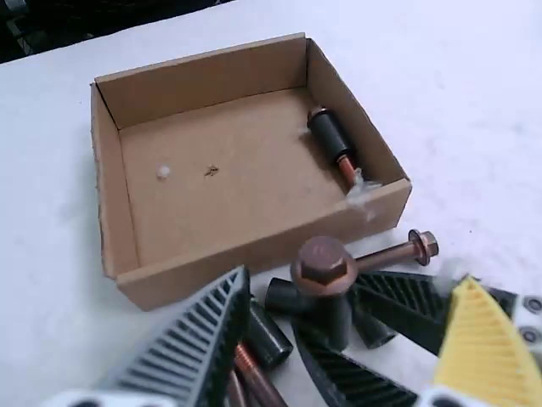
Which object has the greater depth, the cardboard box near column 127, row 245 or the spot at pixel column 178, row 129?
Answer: the spot at pixel column 178, row 129
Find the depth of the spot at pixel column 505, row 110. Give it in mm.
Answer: 323 millimeters
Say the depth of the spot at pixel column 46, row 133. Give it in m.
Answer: 0.254 meters
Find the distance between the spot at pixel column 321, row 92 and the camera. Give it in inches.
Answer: 11.3 inches
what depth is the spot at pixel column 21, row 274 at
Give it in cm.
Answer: 20.6 centimeters
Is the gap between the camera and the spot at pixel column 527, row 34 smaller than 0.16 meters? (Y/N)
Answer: N
